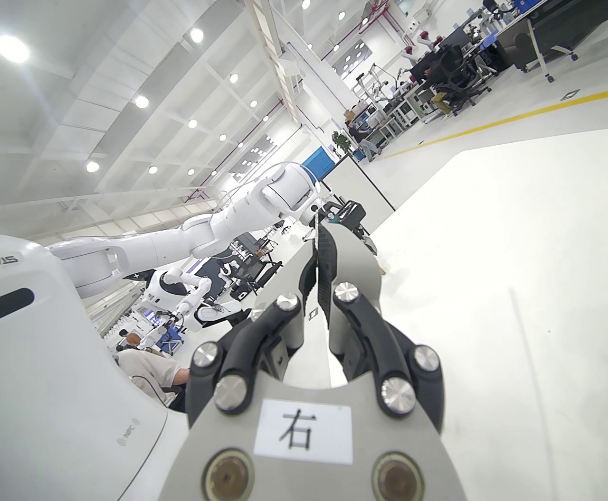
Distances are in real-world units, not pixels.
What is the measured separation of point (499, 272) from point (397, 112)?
6.345 m

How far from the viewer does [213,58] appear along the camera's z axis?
379.7cm

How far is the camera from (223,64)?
13.342ft

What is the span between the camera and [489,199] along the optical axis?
1.335ft

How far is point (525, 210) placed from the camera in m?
0.325

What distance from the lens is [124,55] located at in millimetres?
2640

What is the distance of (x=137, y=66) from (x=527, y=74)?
17.024ft

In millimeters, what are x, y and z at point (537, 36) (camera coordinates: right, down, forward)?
(2325, -2015, 2039)

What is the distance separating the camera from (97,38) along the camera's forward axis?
2.255 m

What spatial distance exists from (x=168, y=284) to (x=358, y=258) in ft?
6.835

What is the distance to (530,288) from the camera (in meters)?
0.242

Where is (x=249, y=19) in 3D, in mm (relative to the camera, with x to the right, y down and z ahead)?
(-1013, -3644, 3662)

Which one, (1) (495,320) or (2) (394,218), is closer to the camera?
(1) (495,320)

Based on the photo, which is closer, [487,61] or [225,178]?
[487,61]

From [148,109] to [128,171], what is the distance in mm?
1509

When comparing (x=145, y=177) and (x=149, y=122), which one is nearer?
(x=149, y=122)

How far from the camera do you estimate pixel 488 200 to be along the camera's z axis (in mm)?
409
